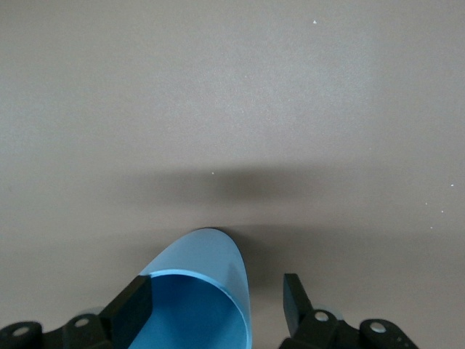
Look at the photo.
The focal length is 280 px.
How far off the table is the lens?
Around 24.0 cm
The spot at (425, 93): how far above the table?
Around 0.0 cm
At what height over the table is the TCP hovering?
Around 8.9 cm
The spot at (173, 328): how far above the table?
Around 7.1 cm
